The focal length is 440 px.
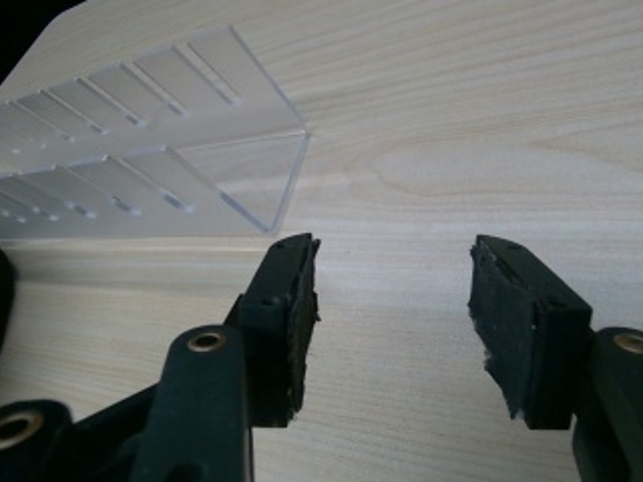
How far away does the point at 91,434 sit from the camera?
0.209ft

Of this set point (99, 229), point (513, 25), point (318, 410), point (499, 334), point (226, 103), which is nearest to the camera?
point (499, 334)

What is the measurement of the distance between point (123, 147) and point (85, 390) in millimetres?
158

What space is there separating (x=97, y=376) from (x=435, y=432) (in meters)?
0.179

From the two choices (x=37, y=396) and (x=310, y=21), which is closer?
(x=37, y=396)

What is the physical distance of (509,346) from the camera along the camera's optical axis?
7.9 centimetres

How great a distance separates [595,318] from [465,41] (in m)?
0.159

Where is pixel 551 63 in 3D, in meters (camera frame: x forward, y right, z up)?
(0.191, 0.105, 0.081)

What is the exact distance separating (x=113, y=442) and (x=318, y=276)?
136 millimetres

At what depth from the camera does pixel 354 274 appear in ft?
0.623

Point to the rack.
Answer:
(131,151)

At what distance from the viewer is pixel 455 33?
23.1cm

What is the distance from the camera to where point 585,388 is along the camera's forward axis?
67mm

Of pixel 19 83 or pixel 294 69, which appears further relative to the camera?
pixel 19 83

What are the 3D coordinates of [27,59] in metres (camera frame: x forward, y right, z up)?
(0.618, -0.395, 0.246)

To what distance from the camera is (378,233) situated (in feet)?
0.635

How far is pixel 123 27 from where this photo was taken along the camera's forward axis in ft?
1.624

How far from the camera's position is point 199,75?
228 millimetres
